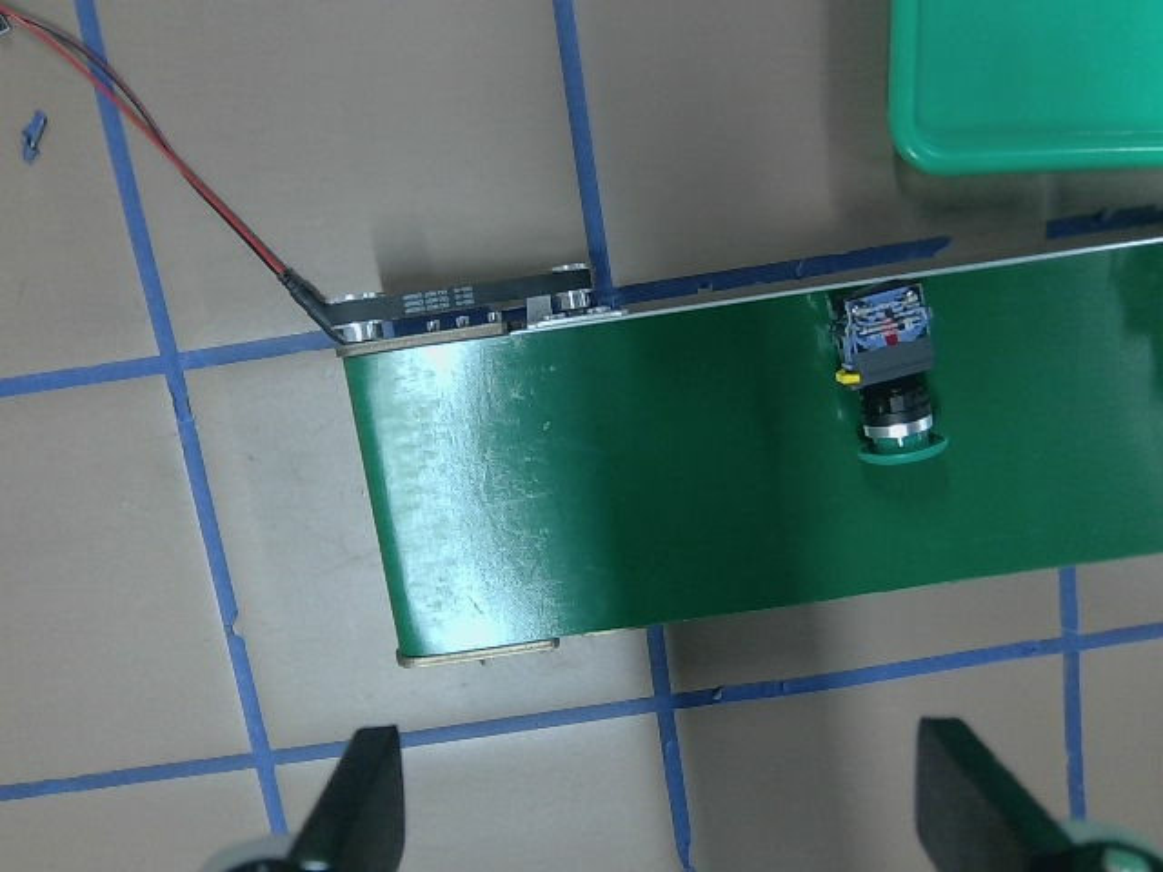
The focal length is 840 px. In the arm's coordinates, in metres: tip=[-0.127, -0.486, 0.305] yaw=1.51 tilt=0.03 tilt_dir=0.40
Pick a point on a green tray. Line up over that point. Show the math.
Green tray: pixel (1031, 86)
Where the gripper would land: (609, 488)
Error right in the picture ≈ 0.224 m
Error up in the picture ≈ 0.194 m
Picture right, in the arm's axes = (cos(yaw), sin(yaw)) = (cos(1.51), sin(1.51)) = (0.061, 0.998)
Picture up, in the arm's axes = (-sin(yaw), cos(yaw)) = (-0.998, 0.061)
Move = error right × picture right + error up × picture up = 0.224 × (0.061, 0.998) + 0.194 × (-0.998, 0.061) = (-0.180, 0.235) m
Goal = tip + move = (-0.127, -0.486) + (-0.180, 0.235) = (-0.307, -0.251) m
Length of the move = √((-0.180)² + 0.235²) = 0.296 m
Lined up to begin with (within 0.02 m)? 0.296 ≥ 0.02, so no
